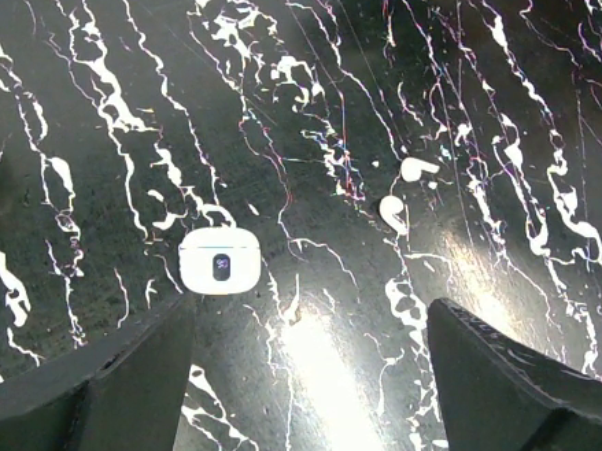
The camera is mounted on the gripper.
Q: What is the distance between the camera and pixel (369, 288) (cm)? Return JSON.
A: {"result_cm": 39.7}
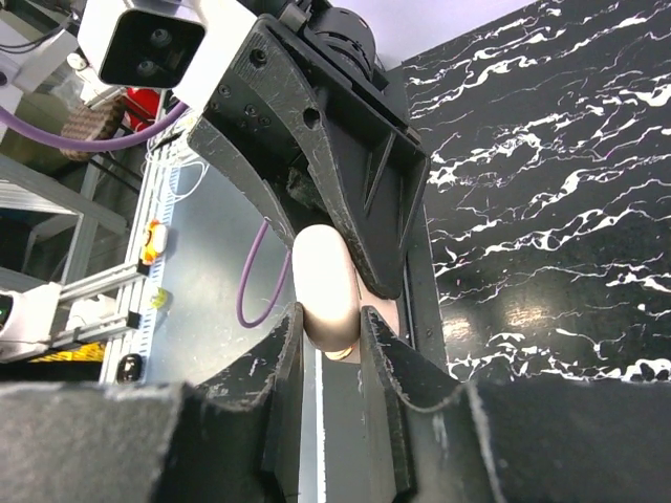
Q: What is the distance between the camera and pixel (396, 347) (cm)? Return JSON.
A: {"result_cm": 9.9}
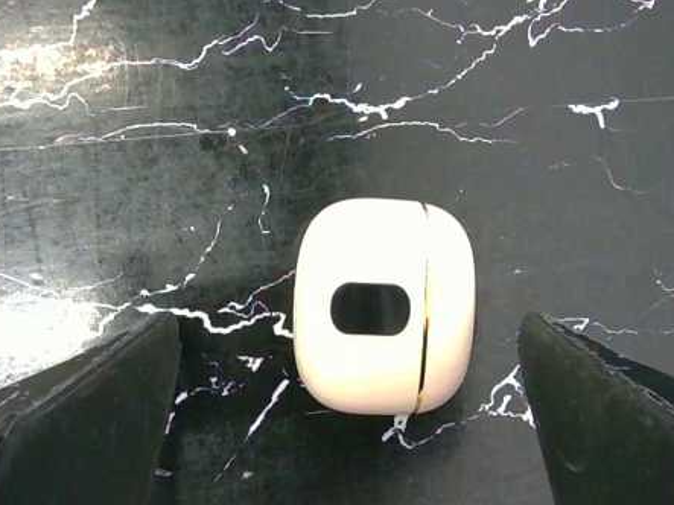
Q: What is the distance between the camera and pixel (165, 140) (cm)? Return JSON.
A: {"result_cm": 15.5}
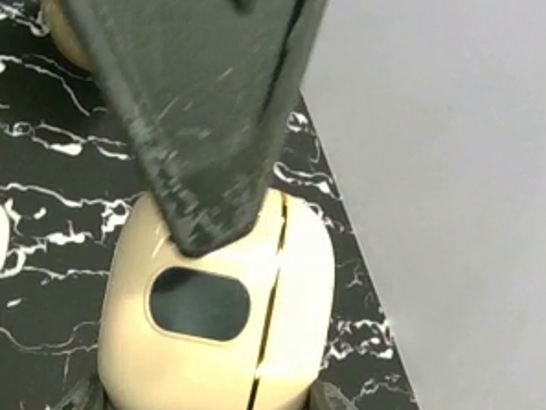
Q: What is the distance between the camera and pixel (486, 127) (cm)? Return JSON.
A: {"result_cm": 67.5}
